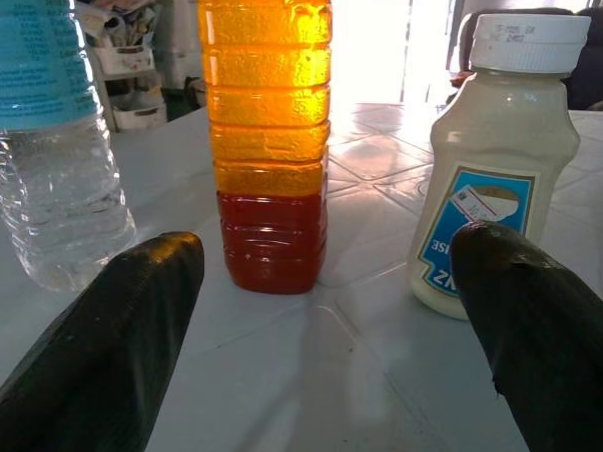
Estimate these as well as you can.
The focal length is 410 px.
can see the juice bottle: yes
